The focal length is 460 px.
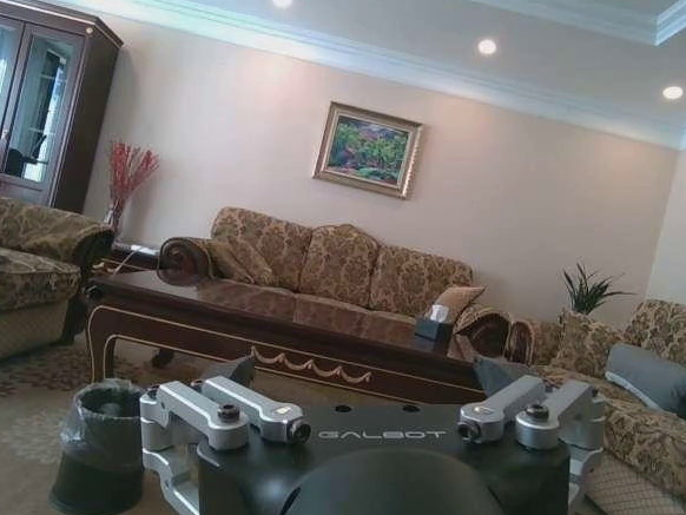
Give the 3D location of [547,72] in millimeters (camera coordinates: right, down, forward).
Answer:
(1590, -1440, 3561)

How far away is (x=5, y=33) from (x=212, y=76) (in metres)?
1.47

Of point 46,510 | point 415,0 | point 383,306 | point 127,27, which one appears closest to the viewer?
point 46,510

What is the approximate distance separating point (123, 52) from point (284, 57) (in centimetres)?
133.8

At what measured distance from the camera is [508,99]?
152.50 inches

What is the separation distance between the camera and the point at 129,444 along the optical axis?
3.904 feet

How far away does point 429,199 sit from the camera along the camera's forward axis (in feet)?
12.72

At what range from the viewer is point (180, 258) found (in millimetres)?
2918

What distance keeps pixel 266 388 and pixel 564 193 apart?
2.96 meters

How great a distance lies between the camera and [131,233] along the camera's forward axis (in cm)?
382.9

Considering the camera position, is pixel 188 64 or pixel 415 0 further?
pixel 188 64

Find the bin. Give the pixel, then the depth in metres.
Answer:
(94, 444), 1.151 metres

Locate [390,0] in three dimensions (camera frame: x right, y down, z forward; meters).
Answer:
(0.320, -1.726, 3.078)

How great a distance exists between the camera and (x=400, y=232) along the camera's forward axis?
3879 mm

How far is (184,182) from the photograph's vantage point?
383.5 centimetres

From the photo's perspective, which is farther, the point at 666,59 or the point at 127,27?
the point at 127,27

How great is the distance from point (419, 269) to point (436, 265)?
0.480 ft

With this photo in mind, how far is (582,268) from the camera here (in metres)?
3.91
